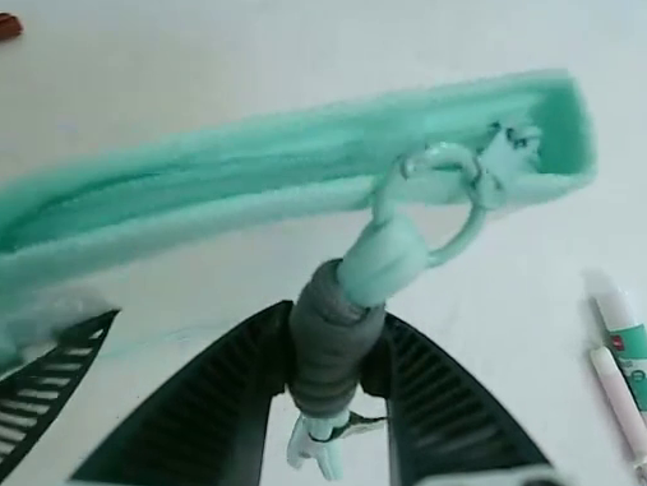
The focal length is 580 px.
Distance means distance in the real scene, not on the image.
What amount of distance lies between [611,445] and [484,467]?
31.4 centimetres

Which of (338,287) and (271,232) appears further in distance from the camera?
(271,232)

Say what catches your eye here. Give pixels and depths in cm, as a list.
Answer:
- glue stick [631, 356]: 34.7 cm
- white pen [631, 433]: 34.2 cm

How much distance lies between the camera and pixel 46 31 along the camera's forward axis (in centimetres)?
32.0

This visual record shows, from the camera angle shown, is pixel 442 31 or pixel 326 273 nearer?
pixel 326 273

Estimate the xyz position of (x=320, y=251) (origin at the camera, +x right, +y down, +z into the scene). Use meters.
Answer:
(-0.001, 0.005, 0.330)

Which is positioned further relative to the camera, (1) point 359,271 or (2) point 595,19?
(2) point 595,19

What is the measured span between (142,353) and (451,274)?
178 mm

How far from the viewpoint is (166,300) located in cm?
31.1

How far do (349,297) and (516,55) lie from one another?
301 millimetres

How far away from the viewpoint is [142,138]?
0.32 metres

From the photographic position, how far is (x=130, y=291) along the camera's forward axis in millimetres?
308

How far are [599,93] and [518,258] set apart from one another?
12.3 centimetres

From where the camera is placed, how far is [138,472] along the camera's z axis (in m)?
0.09

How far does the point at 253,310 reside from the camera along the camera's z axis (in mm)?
319

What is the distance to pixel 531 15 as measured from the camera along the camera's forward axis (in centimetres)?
36.7

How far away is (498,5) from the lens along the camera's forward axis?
36.4cm

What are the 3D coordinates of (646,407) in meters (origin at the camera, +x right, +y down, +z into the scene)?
(0.191, 0.097, 0.343)
